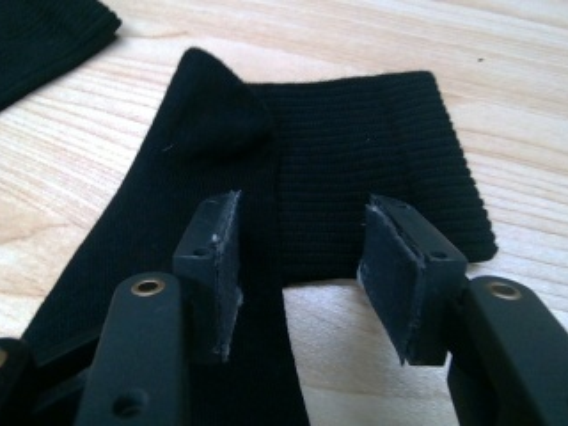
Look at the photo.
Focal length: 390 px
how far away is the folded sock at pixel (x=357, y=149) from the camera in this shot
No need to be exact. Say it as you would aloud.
Eleven centimetres

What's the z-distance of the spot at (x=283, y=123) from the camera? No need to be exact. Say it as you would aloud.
Twelve centimetres

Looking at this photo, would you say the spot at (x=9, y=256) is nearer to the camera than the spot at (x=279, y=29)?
Yes

